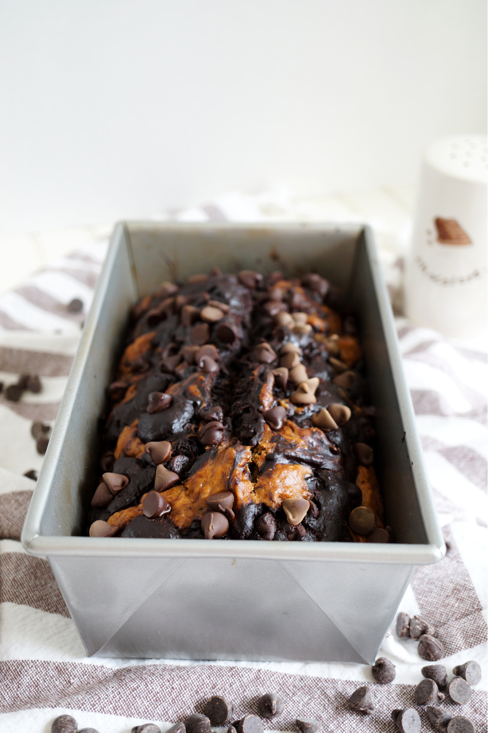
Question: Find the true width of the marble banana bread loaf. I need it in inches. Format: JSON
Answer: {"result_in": 4.8}

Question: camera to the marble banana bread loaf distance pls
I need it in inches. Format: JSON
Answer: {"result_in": 14.8}

